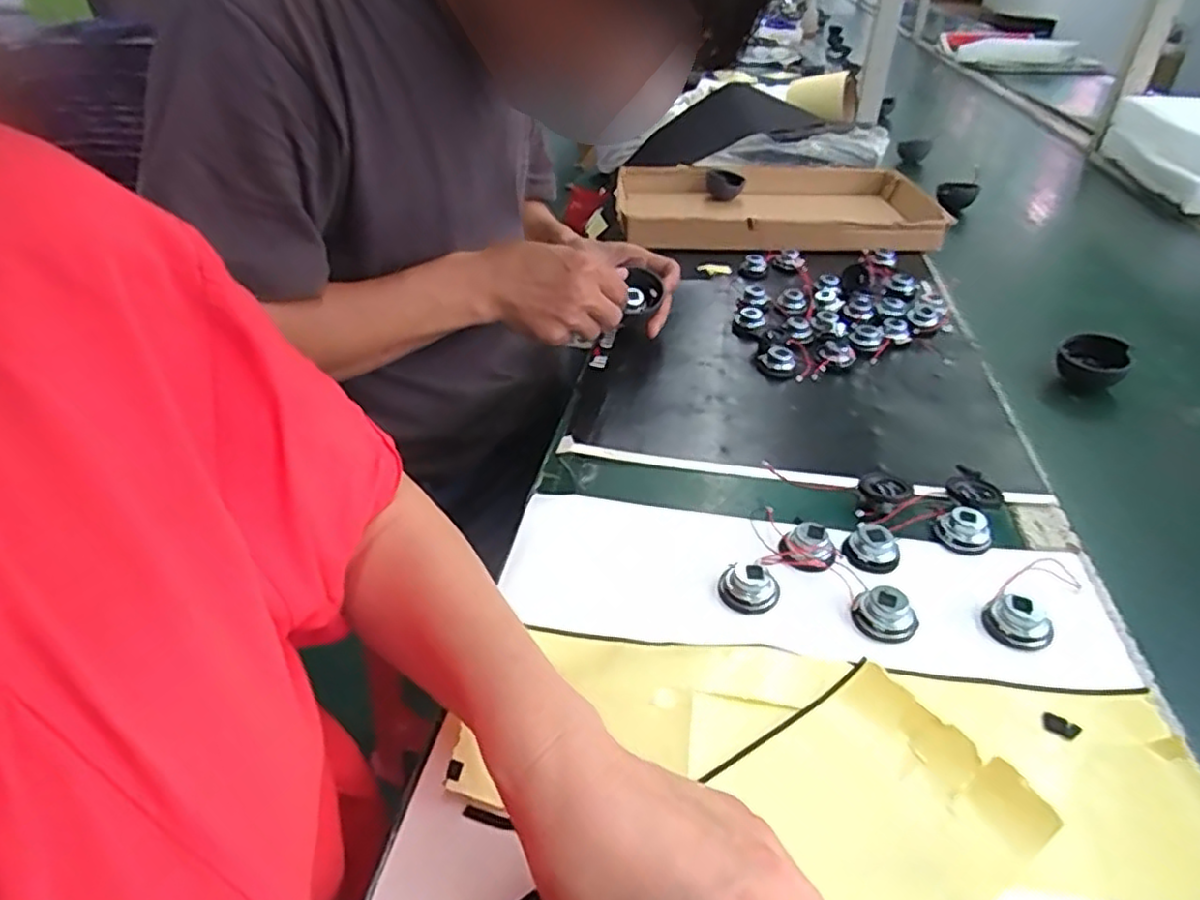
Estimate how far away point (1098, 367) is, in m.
0.621
